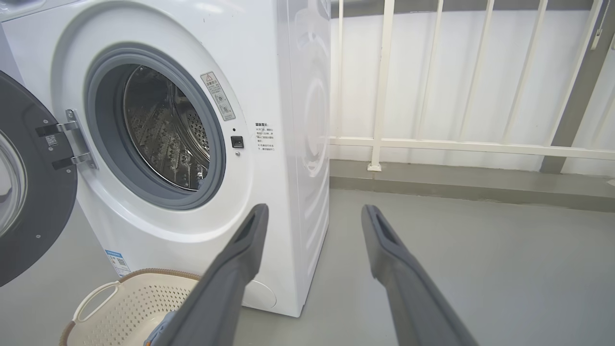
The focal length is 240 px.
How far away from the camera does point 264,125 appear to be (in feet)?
1.23

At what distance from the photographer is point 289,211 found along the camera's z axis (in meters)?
0.43

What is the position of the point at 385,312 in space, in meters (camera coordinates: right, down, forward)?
(0.199, 0.349, 0.582)

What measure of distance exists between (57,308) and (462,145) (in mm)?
1575

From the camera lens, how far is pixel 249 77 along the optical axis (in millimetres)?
350

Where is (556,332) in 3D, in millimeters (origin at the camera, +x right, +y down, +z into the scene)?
(593, 378, 512)

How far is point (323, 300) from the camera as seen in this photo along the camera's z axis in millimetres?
640

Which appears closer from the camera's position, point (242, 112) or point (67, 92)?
point (242, 112)

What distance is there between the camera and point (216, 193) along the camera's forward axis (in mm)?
488

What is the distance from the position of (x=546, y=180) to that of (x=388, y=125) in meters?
0.80

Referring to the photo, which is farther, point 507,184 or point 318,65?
point 507,184

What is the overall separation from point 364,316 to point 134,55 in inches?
29.12

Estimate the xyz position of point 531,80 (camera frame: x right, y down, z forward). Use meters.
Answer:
(0.966, -0.391, 0.967)

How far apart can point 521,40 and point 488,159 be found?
1.877 feet

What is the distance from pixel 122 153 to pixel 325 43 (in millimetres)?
543

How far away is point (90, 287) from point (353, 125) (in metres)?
1.21

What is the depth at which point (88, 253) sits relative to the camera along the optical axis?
84.4 cm

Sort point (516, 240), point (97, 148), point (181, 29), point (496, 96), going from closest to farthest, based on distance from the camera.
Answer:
point (181, 29) < point (97, 148) < point (516, 240) < point (496, 96)

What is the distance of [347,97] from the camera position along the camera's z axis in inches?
47.02

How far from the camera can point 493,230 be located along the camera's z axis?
882 millimetres

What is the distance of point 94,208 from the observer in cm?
58.6

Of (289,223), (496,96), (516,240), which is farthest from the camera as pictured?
(496,96)

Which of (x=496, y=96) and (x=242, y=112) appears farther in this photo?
(x=496, y=96)
